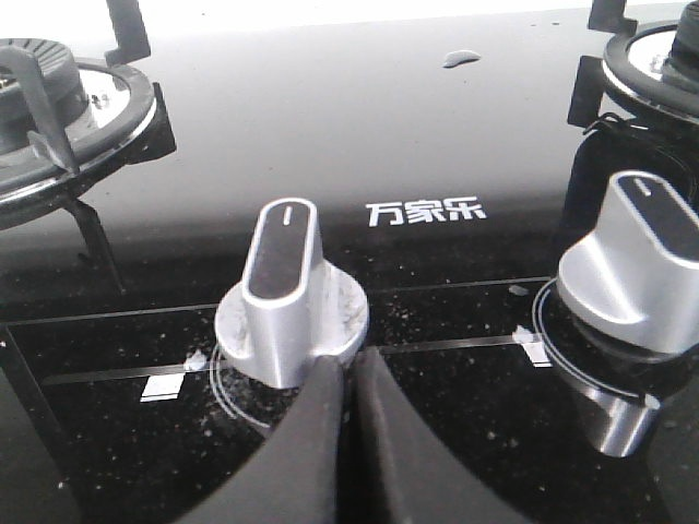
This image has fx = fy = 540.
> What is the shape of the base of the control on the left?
Round, like a disc
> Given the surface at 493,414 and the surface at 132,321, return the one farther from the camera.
the surface at 132,321
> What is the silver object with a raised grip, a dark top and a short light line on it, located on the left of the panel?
It is a control knob of a gas stove.
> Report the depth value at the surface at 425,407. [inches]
about 5.9 inches
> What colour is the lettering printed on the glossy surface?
The lettering is white.
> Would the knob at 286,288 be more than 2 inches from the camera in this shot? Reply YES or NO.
YES
